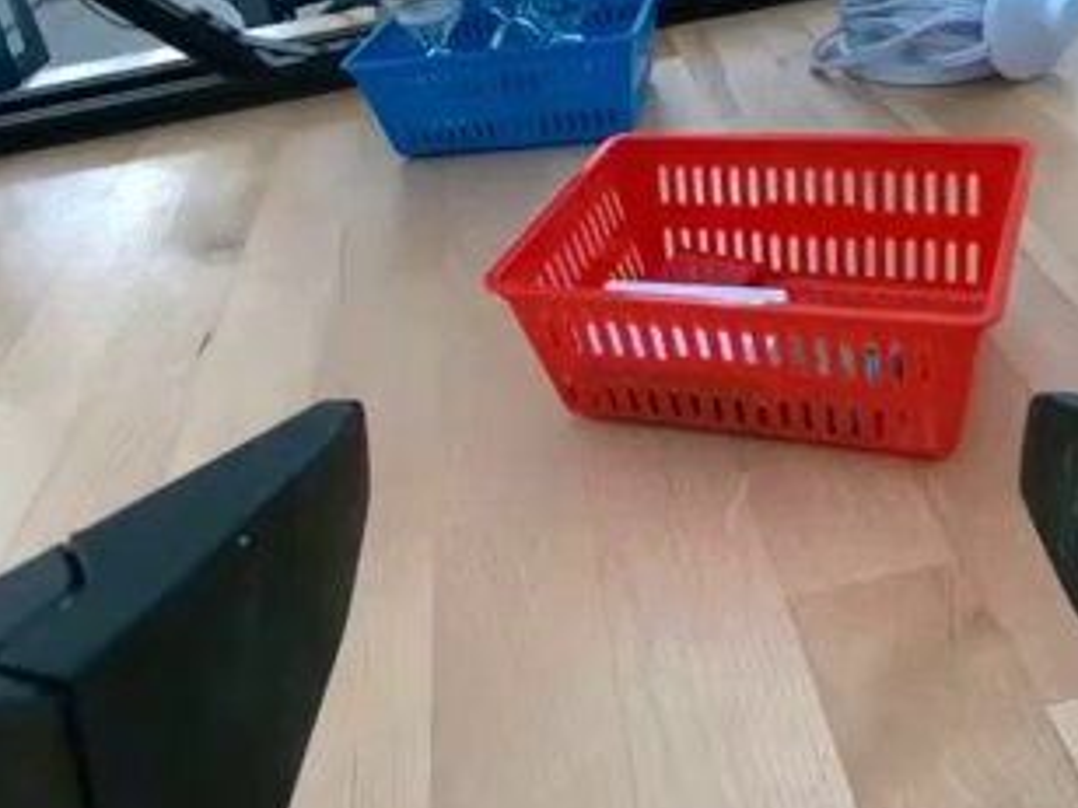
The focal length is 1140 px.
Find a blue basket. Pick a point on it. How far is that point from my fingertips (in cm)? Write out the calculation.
Where the fingertips would meet: at (715, 450), depth: about 10.9 cm
Blue basket: at (526, 92), depth: about 56.2 cm
Ahead = object depth - fingertip depth = 56.2 - 10.9 = 45.3 cm
Right of the fingertips: about -4.9 cm
Down from the fingertips: about -9.9 cm
Straight-line distance = sqrt(ahead^2 + right^2 + down^2) = sqrt(45.3^2 + (-4.9)^2 + (-9.9)^2) = 46.6 cm
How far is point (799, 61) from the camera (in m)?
0.63
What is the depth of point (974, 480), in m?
0.32
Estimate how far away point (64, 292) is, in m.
0.53
